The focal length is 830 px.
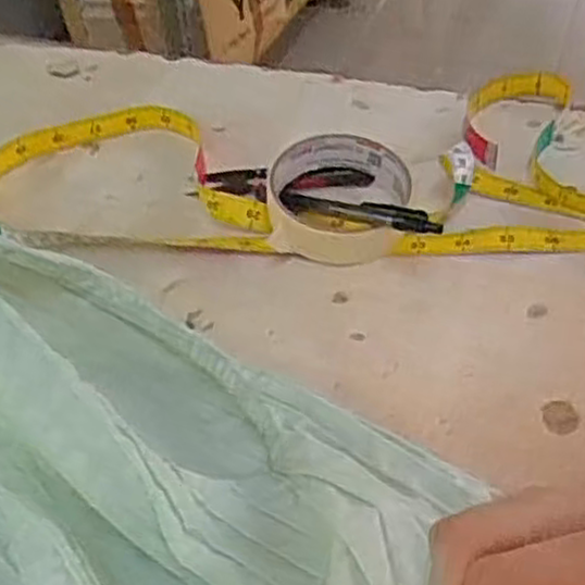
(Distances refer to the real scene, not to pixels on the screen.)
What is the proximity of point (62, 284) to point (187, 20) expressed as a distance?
1.311 metres

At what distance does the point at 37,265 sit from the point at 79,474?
12.3 cm

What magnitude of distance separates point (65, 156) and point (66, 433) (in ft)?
0.941

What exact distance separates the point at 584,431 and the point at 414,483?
0.091 m

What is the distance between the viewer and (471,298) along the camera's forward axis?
43.8 cm

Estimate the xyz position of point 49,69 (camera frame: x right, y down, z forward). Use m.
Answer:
(-0.188, -0.174, 0.664)

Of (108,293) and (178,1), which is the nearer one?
(108,293)

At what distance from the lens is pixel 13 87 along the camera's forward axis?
0.655m

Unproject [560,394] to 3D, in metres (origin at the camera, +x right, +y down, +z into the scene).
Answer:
(0.127, 0.048, 0.384)

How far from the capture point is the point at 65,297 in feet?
1.412

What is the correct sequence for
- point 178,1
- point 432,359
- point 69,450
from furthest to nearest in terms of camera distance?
1. point 178,1
2. point 432,359
3. point 69,450

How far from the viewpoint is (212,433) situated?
1.288 feet

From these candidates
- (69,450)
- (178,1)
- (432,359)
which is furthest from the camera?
(178,1)

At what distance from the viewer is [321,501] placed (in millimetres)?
308

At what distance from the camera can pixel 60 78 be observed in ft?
2.153

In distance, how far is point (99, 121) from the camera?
0.584m

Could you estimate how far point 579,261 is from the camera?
17.69 inches

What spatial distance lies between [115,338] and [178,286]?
2.07 inches

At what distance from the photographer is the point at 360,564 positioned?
0.275 m

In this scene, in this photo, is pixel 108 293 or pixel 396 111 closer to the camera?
pixel 108 293

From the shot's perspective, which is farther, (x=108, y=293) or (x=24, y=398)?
(x=108, y=293)

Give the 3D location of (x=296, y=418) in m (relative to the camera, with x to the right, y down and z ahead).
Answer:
(0.002, 0.055, 0.363)

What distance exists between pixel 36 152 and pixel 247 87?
0.163 meters
